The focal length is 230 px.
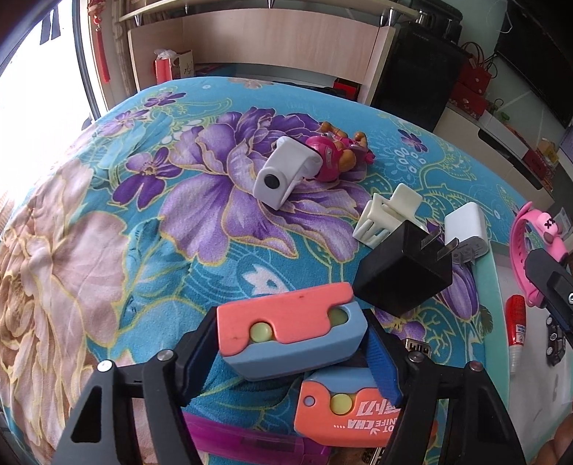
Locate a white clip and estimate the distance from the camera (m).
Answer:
(387, 216), 0.135 m

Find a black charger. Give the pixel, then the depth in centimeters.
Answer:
[403, 270], 10.3 centimeters

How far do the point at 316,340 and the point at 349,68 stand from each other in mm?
1397

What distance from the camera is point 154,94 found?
0.929 feet

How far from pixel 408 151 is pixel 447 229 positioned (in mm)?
117

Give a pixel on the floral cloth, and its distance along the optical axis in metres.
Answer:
(100,248), 0.126 metres

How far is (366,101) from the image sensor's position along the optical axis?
782 millimetres

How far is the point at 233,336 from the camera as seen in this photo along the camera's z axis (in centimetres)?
8.1

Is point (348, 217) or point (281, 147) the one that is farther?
point (348, 217)

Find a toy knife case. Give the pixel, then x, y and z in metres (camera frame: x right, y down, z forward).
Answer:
(290, 337), at (0.001, 0.040, 0.080)

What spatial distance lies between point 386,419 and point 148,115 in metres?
0.38

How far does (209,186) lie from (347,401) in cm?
16.9

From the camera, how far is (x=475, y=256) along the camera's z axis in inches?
5.71

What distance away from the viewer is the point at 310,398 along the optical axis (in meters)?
0.08

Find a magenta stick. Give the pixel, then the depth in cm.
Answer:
(247, 441), 7.1 cm

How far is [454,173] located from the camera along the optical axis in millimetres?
233

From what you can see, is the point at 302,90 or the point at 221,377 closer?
the point at 221,377

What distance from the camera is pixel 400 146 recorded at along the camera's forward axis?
24.0 cm

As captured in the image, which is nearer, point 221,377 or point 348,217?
point 221,377

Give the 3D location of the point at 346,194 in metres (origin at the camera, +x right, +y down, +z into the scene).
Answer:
(0.050, -0.032, 0.185)

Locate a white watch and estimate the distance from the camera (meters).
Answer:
(280, 175), 0.123 meters

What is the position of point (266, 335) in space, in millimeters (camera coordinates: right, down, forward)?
(-8, 40, 82)

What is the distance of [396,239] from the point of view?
10.9cm
